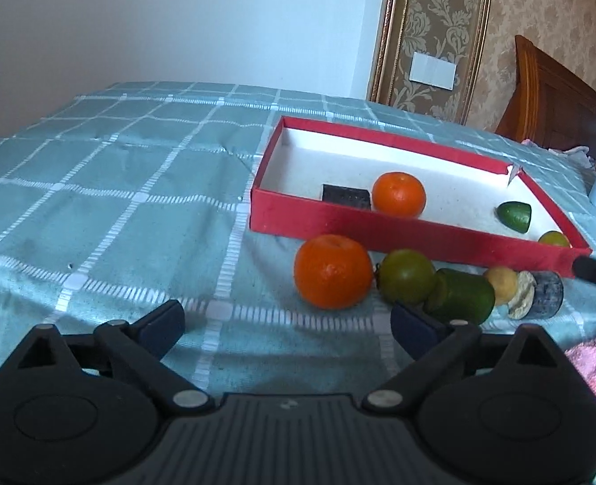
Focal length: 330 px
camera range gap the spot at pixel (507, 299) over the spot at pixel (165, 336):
7 cm
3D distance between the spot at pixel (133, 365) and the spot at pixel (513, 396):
9 cm
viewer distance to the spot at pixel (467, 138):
58 cm
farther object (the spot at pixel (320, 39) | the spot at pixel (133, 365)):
the spot at pixel (320, 39)
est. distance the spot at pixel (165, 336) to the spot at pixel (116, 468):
9 cm
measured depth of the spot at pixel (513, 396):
5 cm
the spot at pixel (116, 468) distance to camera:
4 cm
